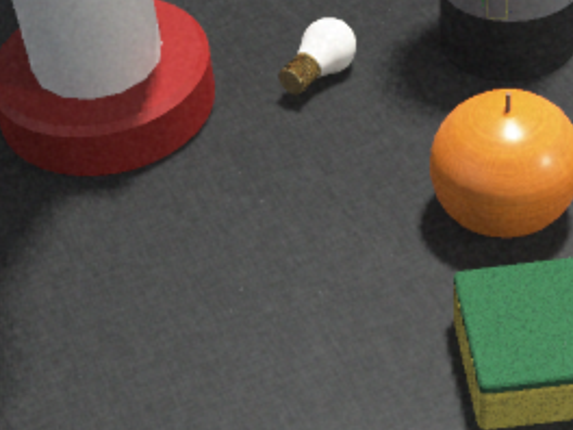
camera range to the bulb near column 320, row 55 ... 0.74 meters
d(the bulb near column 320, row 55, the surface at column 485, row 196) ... 0.16 meters
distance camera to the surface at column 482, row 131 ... 0.62 meters
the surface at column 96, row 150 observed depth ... 0.70 meters
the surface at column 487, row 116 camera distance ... 0.63 meters
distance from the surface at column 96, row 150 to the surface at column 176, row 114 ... 0.05 meters
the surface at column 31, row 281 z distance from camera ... 0.67 meters
